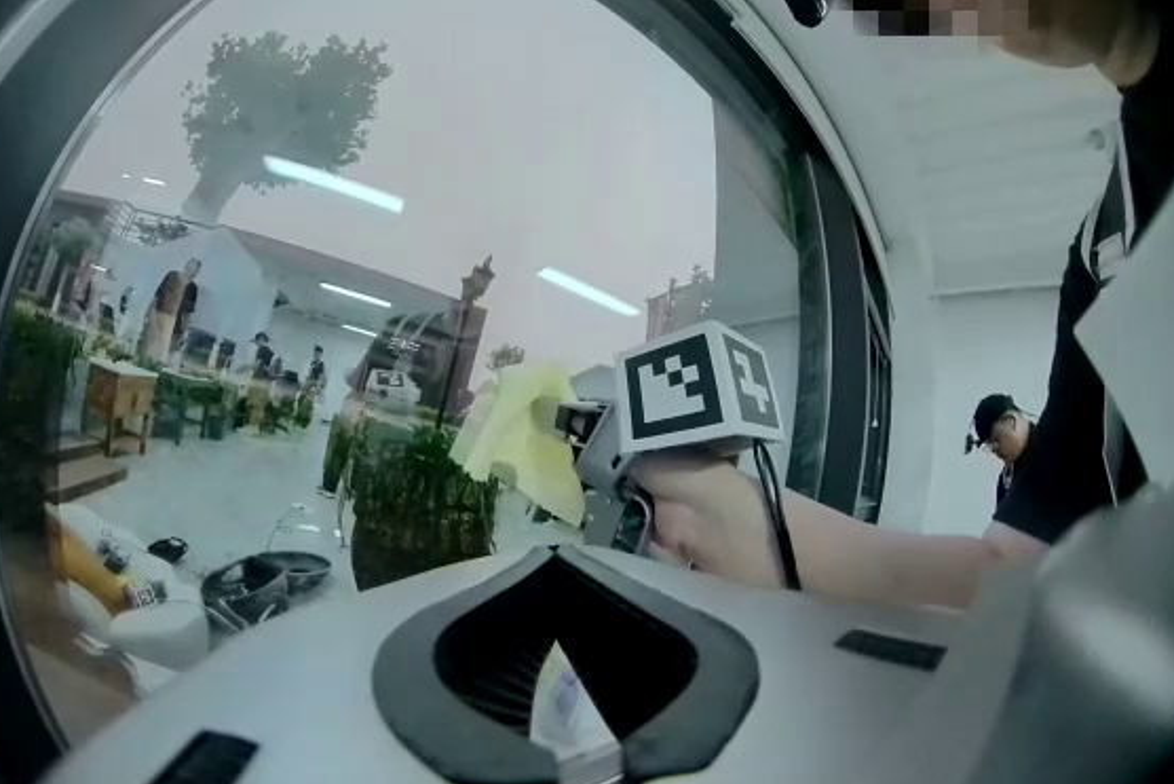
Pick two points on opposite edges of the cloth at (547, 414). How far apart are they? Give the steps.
Physical size ≈ 11.2 cm
Edges: (513, 488), (567, 374)
Size in pixels = sqrt((567 - 513)^2 + (488 - 374)^2) = 126 px
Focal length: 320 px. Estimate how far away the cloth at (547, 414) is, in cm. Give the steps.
Depth = focal length * physical size / size in pixels = 320 * 11.2 / 126 = 28.4 cm
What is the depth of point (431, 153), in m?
0.50
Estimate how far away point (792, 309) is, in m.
0.96
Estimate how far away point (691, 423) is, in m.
0.15
